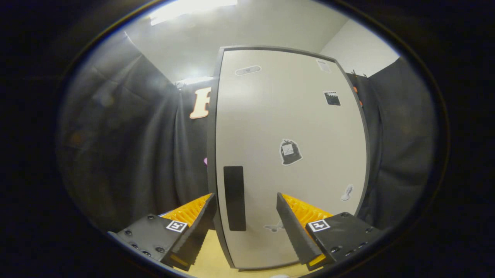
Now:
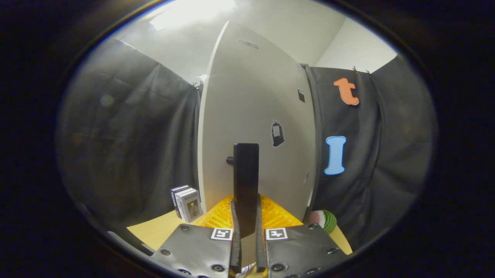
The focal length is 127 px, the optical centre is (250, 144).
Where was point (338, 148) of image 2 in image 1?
hidden
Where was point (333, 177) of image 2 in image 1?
hidden
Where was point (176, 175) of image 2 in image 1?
[157, 193]
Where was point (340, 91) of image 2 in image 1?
hidden
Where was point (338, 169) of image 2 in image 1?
hidden
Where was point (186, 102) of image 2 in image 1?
[166, 105]
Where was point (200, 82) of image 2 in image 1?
[183, 82]
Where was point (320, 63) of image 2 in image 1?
hidden
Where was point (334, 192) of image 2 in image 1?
hidden
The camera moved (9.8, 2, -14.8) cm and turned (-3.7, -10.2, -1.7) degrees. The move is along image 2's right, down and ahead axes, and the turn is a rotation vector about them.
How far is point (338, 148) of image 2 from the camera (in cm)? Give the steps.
Same point in image 1: hidden, so can't triangulate
Estimated depth: about 69.2 cm
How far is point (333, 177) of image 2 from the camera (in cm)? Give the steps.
Same point in image 1: hidden, so can't triangulate
Estimated depth: about 70.3 cm
